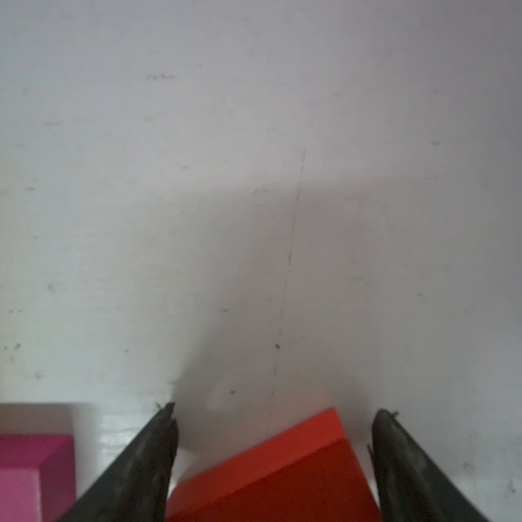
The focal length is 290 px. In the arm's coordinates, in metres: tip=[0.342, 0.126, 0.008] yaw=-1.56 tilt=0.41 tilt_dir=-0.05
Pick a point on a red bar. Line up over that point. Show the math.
Red bar: pixel (282, 469)
Spot straight below the gripper: (281, 429)
Gap right in the picture ≈ -0.001 m
Gap up in the picture ≈ -0.003 m
Picture right, in the arm's axes = (cos(yaw), sin(yaw)) = (cos(-1.56), sin(-1.56)) = (0.011, -1.000)
Picture up, in the arm's axes = (-sin(yaw), cos(yaw)) = (1.000, 0.011)
Move = gap right × picture right + gap up × picture up = -0.001 × (0.011, -1.000) + (-0.003) × (1.000, 0.011) = (-0.003, 0.001) m
Goal = tip + move = (0.342, 0.126) + (-0.003, 0.001) = (0.339, 0.127) m
Length of the move = √((-0.003)² + 0.001²) = 0.003 m
Already lined up (within 0.02 m)? 0.003 < 0.02, so yes
